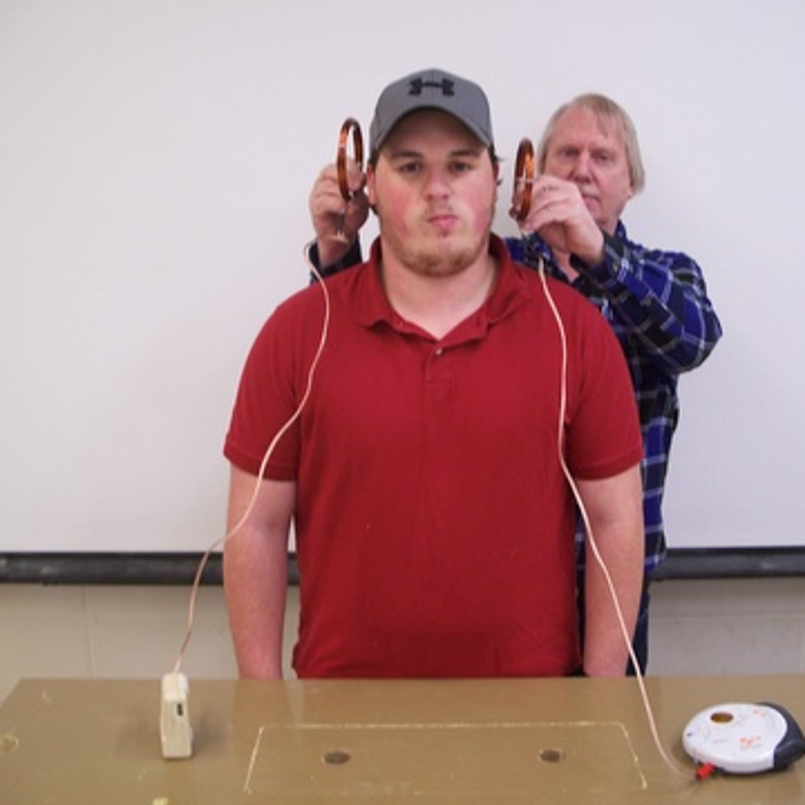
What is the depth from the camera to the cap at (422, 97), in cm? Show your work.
Edges: (370, 122), (492, 122)
True size across the line of sight ≈ 16.4 cm
Size in the image = 492 - 370 = 122 px
Focal length ≈ 1150 px
Distance from the camera = focal length × true size / size in the image = 1150 × 16.4 / 122 = 154.6 cm
